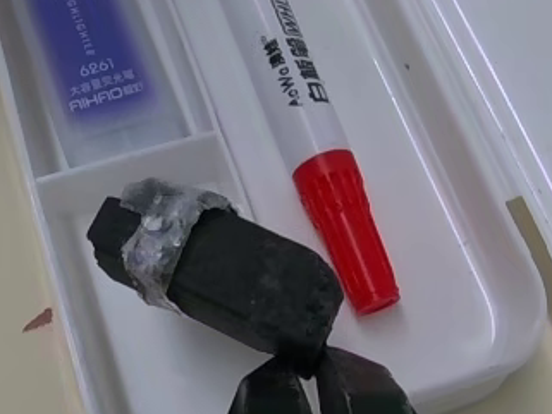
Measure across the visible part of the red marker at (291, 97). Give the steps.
Physical size ≈ 1.3 cm
Edges: (265, 108), (324, 84)
Size in the image = √((324 - 265)² + (108 - 84)²) = 64 px
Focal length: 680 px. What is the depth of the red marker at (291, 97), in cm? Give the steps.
Distance = focal length × physical size / size in the image = 680 × 1.3 / 64 = 13.8 cm
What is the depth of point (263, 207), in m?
0.141
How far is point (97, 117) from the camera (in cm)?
13.9
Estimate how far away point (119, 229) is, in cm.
9.9
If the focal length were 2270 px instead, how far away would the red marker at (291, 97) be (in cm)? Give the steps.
Distance = focal length × physical size / size in the image = 2270 × 1.3 / 64 = 46.1 cm
